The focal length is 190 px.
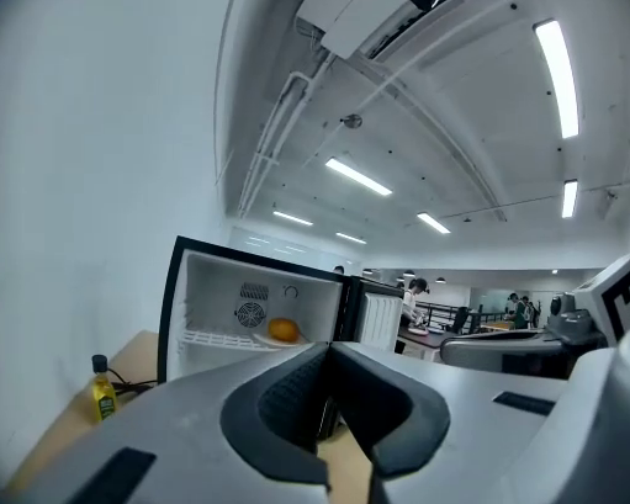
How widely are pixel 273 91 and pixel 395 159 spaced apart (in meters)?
2.165

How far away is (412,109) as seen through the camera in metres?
1.720

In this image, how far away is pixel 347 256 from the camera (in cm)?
556.8

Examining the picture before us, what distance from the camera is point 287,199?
16.141ft

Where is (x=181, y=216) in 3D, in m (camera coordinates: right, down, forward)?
(-0.905, -0.241, 1.106)

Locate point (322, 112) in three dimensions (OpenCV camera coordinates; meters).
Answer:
(0.089, -1.984, 2.274)

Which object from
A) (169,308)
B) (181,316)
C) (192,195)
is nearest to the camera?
(169,308)

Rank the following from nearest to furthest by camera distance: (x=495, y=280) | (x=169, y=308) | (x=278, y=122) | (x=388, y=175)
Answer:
(x=169, y=308)
(x=278, y=122)
(x=388, y=175)
(x=495, y=280)

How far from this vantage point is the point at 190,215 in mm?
1320

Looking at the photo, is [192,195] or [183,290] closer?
[183,290]

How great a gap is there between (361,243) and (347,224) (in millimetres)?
734

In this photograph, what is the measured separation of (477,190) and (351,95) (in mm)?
2775

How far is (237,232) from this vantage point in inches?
188.46

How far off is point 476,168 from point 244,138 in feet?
12.000

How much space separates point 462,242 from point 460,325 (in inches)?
103.49

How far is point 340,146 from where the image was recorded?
2.843 m

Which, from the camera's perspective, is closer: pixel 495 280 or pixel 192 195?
pixel 192 195

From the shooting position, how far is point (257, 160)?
243.2 cm

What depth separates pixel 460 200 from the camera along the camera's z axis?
3222mm

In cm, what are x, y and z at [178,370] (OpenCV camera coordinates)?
(-30.1, 25.8, 31.5)

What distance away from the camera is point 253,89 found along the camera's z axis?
60.33 inches

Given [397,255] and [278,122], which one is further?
[397,255]

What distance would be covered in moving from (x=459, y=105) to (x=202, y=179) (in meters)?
2.745
